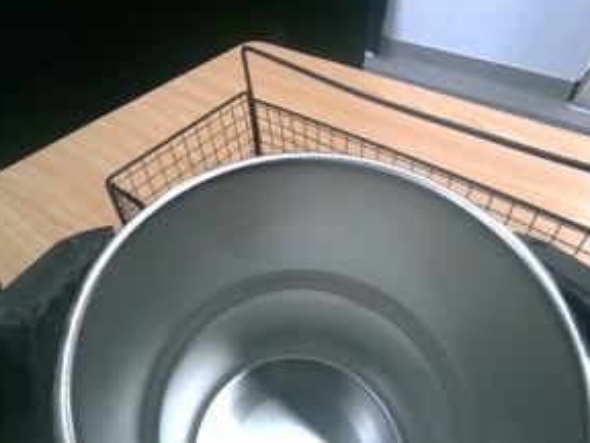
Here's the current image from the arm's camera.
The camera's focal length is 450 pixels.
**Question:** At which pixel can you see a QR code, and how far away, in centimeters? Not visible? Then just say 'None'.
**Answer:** None

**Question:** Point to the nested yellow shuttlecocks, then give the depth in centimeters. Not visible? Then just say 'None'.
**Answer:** None

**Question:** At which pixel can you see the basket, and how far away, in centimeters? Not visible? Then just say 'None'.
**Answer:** x=214, y=142, 46.0 centimetres

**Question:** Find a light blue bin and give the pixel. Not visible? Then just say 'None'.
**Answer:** None

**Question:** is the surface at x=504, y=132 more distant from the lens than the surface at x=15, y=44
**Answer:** No.

